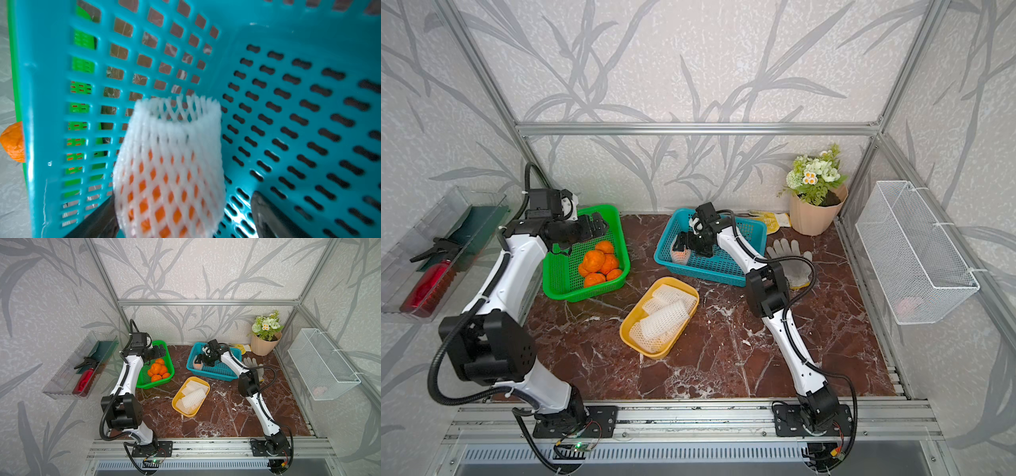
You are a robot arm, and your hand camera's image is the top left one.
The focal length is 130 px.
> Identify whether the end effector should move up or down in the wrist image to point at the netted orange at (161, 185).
up
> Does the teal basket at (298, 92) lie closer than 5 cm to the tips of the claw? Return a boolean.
false
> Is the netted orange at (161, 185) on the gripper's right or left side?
left
